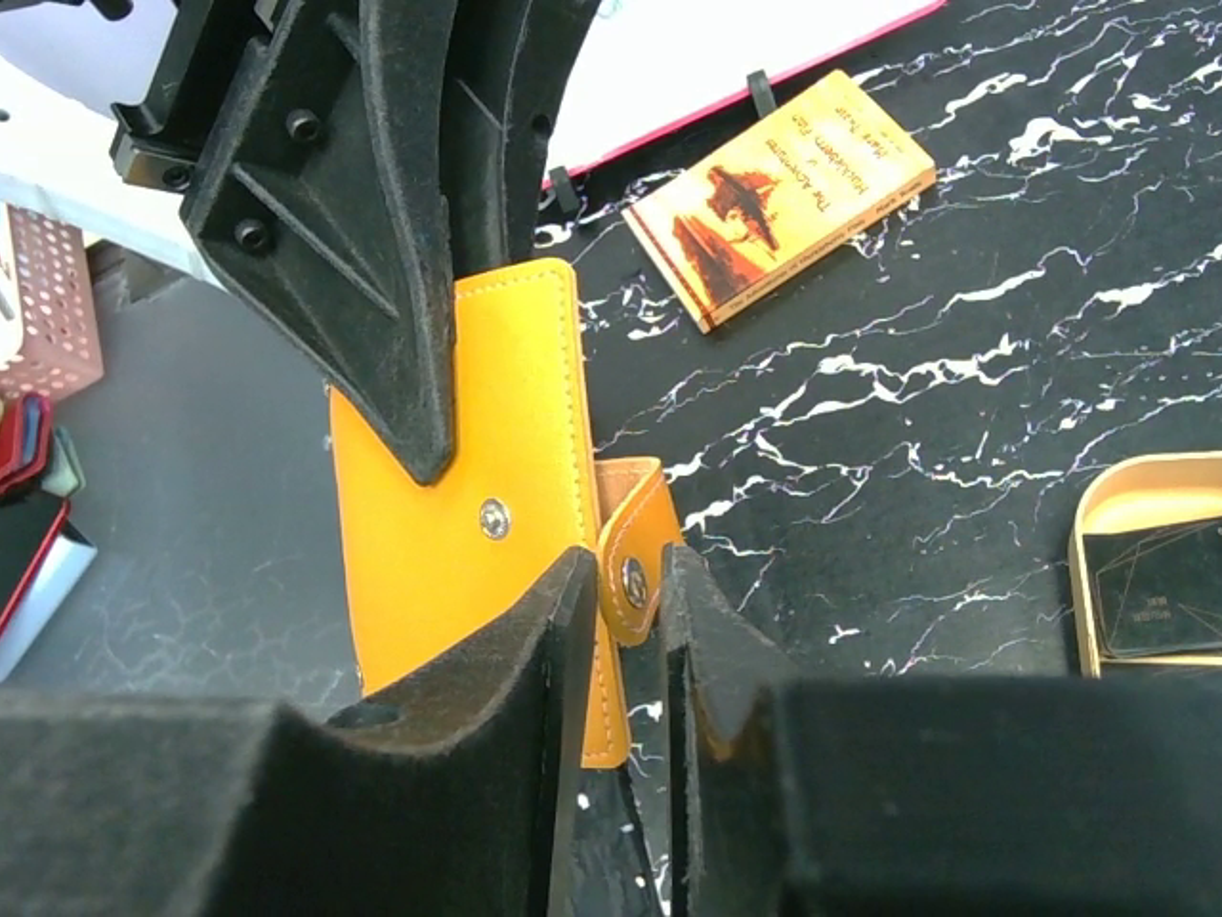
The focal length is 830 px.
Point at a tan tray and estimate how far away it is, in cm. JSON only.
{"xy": [1190, 486], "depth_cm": 38.3}
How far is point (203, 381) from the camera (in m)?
0.674
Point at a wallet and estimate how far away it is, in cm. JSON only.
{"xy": [453, 543], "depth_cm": 18.1}
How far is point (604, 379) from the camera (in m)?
0.544
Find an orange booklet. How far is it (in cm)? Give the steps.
Location: (823, 167)
Edge pixels: (665, 273), (892, 122)
Span in pixels = √((892 − 665)² + (273 − 122)²) = 273 px
True span ≈ 17.3 cm
Distance = focal length × true span ÷ span in pixels = 830 × 17.3 ÷ 273 = 52.6 cm
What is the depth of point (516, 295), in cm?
16.9
